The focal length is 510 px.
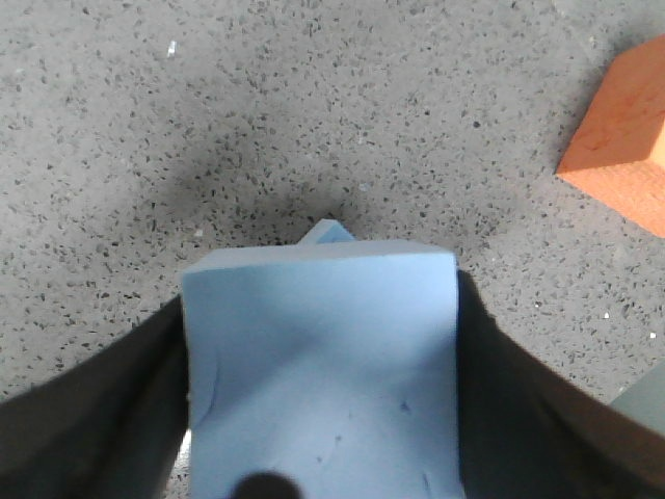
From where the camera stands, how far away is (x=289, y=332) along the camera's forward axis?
0.328 feet

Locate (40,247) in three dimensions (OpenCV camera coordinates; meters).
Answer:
(-0.120, 0.009, 0.210)

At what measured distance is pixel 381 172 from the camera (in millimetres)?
225

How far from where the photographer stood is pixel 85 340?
21.2cm

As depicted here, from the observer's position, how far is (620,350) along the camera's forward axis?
23.8 cm

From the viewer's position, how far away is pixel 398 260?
0.102m

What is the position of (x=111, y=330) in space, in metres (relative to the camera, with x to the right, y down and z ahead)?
(-0.092, 0.043, 0.213)

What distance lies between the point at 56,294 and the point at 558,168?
0.734 ft

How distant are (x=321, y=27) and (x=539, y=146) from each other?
4.39 inches

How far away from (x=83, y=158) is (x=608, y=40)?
23.8 centimetres

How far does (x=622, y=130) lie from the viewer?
19.9 cm

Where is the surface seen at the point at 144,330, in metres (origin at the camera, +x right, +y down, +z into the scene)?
(-0.035, 0.019, 0.095)

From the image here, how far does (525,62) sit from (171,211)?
170 mm

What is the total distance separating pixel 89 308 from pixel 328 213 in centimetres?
10.7

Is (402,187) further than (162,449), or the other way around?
(402,187)

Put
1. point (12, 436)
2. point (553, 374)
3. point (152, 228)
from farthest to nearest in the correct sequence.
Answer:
point (152, 228) → point (553, 374) → point (12, 436)

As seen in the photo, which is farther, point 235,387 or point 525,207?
point 525,207

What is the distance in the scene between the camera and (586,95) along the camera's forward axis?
0.235 metres

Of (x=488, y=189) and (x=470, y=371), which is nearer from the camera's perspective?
(x=470, y=371)

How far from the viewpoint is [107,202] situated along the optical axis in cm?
21.3

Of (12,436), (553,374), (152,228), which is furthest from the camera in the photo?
(152,228)

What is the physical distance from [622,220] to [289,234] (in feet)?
0.506

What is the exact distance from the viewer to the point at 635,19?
0.238m
